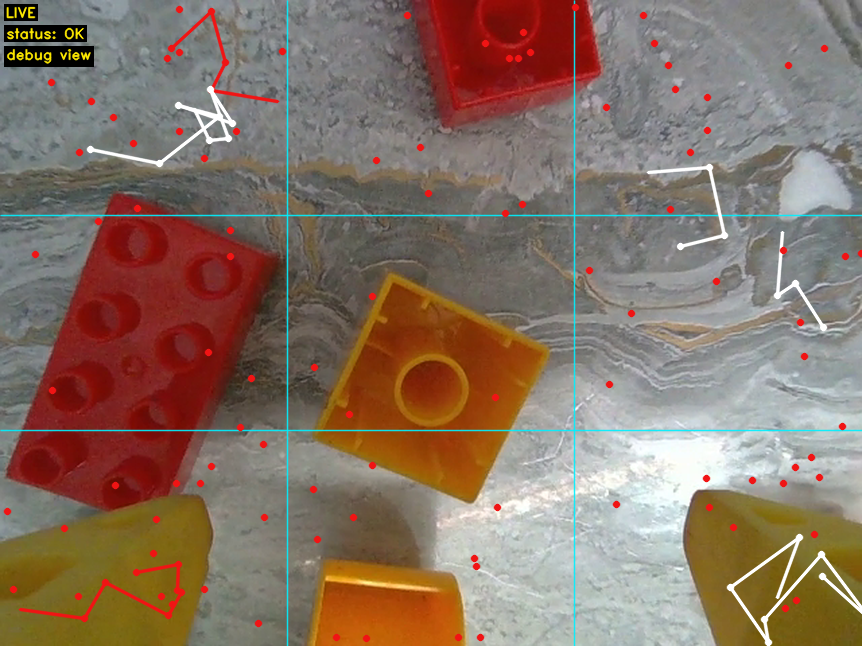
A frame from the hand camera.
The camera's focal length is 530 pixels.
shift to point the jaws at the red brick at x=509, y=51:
1.2 cm right; 7.5 cm up
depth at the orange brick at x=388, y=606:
11.5 cm
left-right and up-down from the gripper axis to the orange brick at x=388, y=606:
1.2 cm left; 3.4 cm down
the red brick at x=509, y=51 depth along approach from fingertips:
4.9 cm
